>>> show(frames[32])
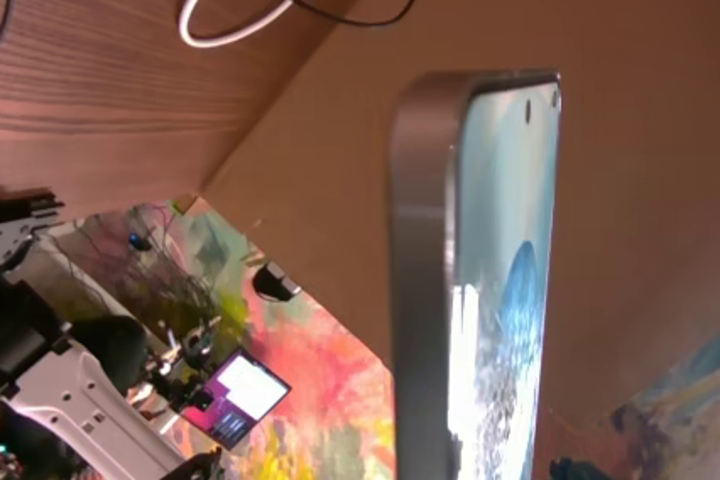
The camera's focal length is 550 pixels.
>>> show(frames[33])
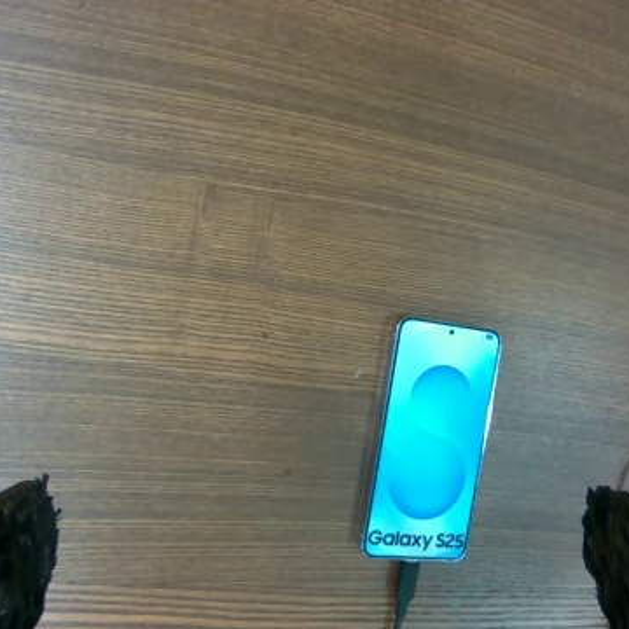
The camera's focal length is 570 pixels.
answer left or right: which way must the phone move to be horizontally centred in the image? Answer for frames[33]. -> Left
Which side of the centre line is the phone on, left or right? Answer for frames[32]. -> Left
